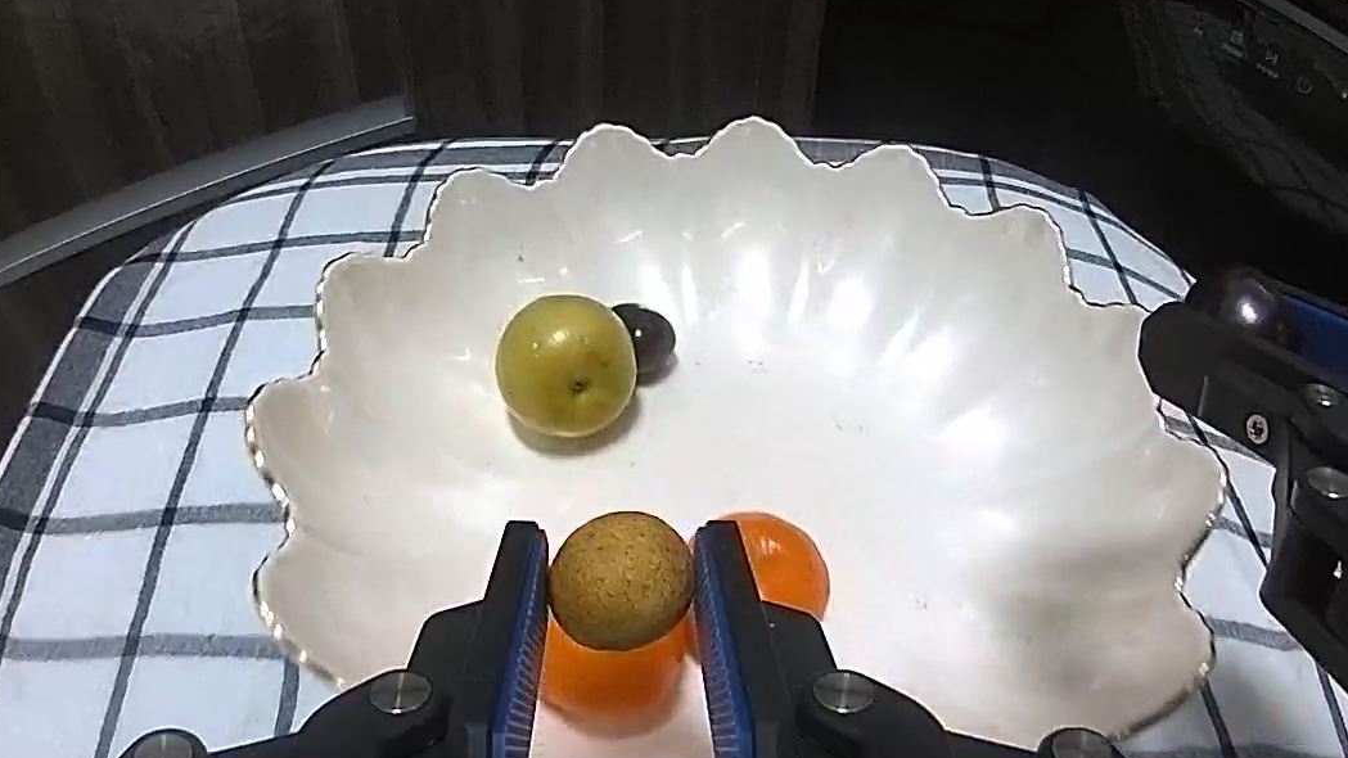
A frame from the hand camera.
Query: Say the depth of the small dark fruit near (643, 335). Use a full sentence.
Result: The small dark fruit near (643, 335) lies at roughly 287 mm from the camera.
Query: What distance separates the white scalloped bowl near (948, 371) from the small dark fruit near (643, 335)? Use a full sentence.
Result: The distance of the white scalloped bowl from the small dark fruit near (643, 335) is about 120 mm.
Query: Looking at the green fruit near (566, 364), how wide is it? Use a full sentence.
Result: The width across the green fruit near (566, 364) works out to 47 mm.
Query: quick check: the brown speckled fruit near (621, 578) or the white scalloped bowl closer to cam? Use a full sentence.
Result: In this photo, of the brown speckled fruit near (621, 578) and the white scalloped bowl, the one closer to the camera is the brown speckled fruit.
Query: How far is the checked cloth near (115, 499) to the brown speckled fruit near (621, 578)? Use a full sentence.
Result: distance from the checked cloth to the brown speckled fruit near (621, 578) is roughly 243 mm
